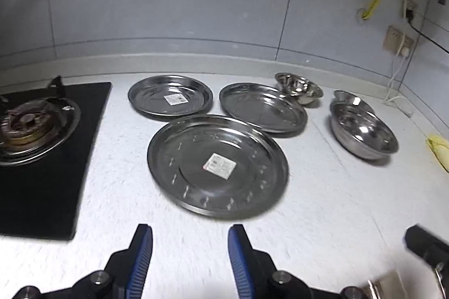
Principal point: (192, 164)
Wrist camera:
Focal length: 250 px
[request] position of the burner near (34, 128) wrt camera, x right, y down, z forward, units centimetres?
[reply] (-27.0, -6.4, 36.0)
